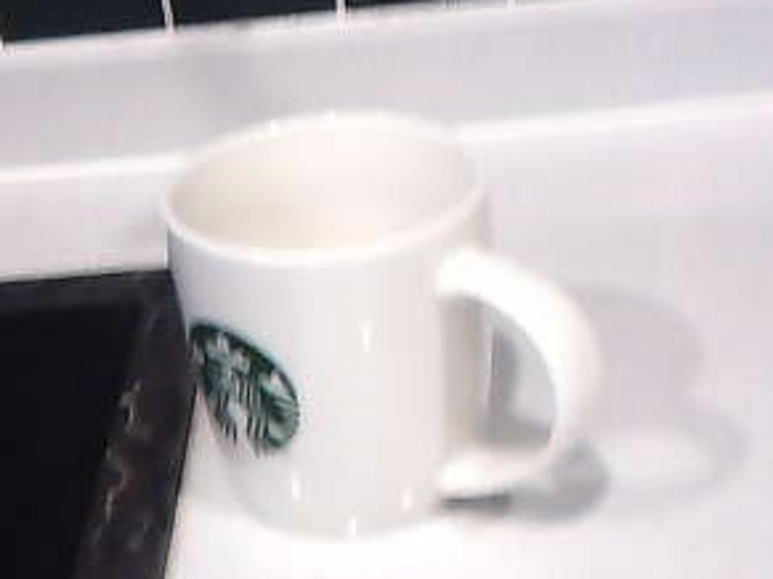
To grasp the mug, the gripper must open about 9.2 centimeters.
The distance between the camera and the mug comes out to 28.9 centimeters.
